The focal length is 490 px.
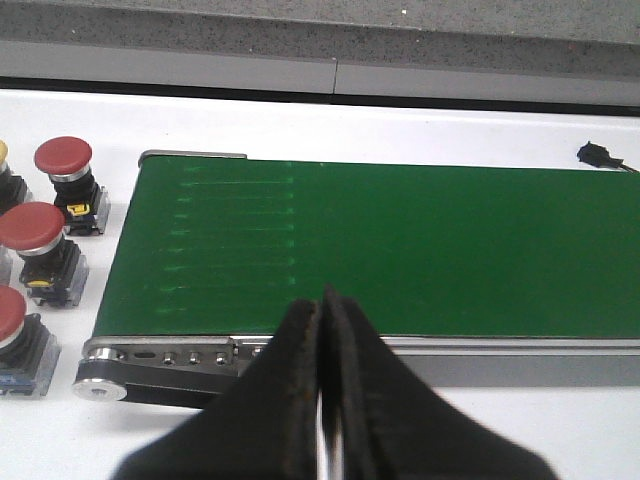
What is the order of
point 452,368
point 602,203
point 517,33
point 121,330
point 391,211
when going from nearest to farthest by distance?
point 121,330 < point 452,368 < point 391,211 < point 602,203 < point 517,33

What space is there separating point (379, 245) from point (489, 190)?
107 millimetres

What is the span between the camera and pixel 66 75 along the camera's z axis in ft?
1.687

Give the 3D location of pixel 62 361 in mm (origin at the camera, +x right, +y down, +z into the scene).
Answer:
(-173, 96, 331)

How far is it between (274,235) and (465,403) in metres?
0.173

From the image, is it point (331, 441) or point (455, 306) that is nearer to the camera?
point (331, 441)

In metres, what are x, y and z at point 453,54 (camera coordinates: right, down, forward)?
(0.134, -0.166, 0.500)

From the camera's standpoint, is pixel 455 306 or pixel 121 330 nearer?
pixel 121 330

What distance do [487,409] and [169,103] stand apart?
415mm

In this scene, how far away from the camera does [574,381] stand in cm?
34.6

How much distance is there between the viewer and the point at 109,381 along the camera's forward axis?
25.7 centimetres

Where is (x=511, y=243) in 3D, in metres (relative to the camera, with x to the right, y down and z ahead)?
(0.132, 0.018, 0.341)

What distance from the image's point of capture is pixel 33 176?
1.427 feet

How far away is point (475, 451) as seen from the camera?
6.0cm

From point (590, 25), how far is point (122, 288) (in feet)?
1.688

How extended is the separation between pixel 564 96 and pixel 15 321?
0.565 meters

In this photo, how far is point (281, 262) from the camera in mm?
314

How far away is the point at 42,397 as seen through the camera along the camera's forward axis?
1.032ft

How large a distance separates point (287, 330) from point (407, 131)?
454mm

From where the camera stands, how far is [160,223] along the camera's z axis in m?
0.327

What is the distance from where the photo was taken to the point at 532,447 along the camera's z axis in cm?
31.9

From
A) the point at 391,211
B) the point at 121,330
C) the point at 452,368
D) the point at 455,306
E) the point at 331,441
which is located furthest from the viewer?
the point at 391,211
